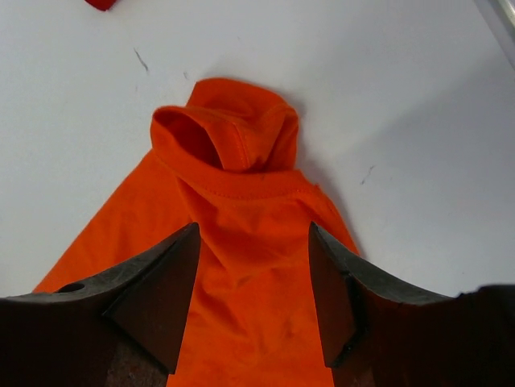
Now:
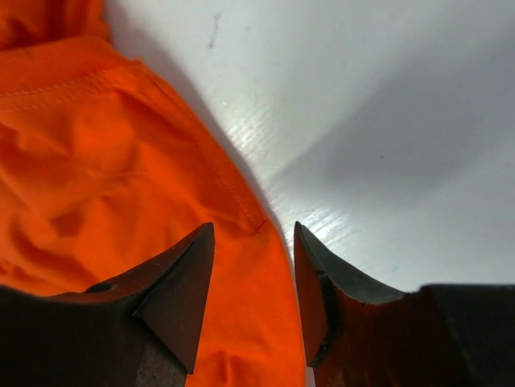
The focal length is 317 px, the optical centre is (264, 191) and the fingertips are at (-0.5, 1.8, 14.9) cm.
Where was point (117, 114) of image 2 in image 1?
[295, 216]
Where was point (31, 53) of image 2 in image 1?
[264, 177]
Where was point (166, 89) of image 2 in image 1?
[329, 204]
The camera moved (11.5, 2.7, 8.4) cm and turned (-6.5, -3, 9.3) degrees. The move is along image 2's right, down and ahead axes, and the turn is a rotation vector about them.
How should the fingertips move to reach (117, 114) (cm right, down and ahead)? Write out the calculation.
In image 1: (295, 216)
Lens distortion: small
With the camera's turn undone = (295, 216) rotated by (6.5, 3, -9.3) degrees = (312, 173)
Disparity in x = 312 - 117 = 195 px
Pixels from centre = 312 - 264 = 48 px
Depth = (focal length * move right - pixels from centre * move ahead) / disparity = (317 * 11.5 - 48 * 8.4) / 195 = (3645.5 - 403.2) / 195 = 3242.3 / 195 = 16.6 cm
Right of the camera = (x - centre x) * depth / focal length = (117 - 264) * 16.6 / 317 = -7.7 cm
Down from the camera = (y - centre y) * depth / focal length = (114 - 191) * 16.6 / 317 = -4.0 cm
From the fingertips = (right, down, depth) - fingertips = (-7.7, -4.0, 16.6) - (-0.5, 1.8, 14.9) = (-7.2, -5.8, 1.7) cm
Would the fingertips close on that exact spot? no
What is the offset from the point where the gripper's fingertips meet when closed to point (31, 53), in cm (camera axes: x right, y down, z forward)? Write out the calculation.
In image 1: (264, 177)
Lens distortion: small
With the camera's turn undone = (264, 177) rotated by (6.5, 3, -9.3) degrees = (275, 140)
Disparity in x = 275 - 31 = 244 px
Pixels from centre = 275 - 264 = 11 px
Depth = (focal length * move right - pixels from centre * move ahead) / disparity = (317 * 11.5 - 11 * 8.4) / 244 = (3645.5 - 92.4) / 244 = 3553.1 / 244 = 14.6 cm
Right of the camera = (x - centre x) * depth / focal length = (31 - 264) * 14.6 / 317 = -10.7 cm
Down from the camera = (y - centre y) * depth / focal length = (53 - 191) * 14.6 / 317 = -6.4 cm
From the fingertips = (right, down, depth) - fingertips = (-10.7, -6.4, 14.6) - (-0.5, 1.8, 14.9) = (-10.2, -8.2, -0.3) cm
Would the fingertips close on that exact spot? no
